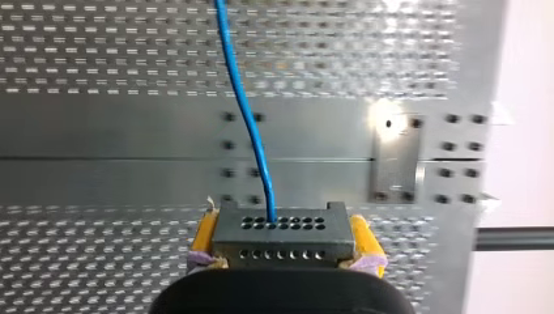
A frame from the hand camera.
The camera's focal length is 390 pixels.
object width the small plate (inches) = 2.0
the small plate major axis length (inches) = 4.5
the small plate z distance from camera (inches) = 17.1
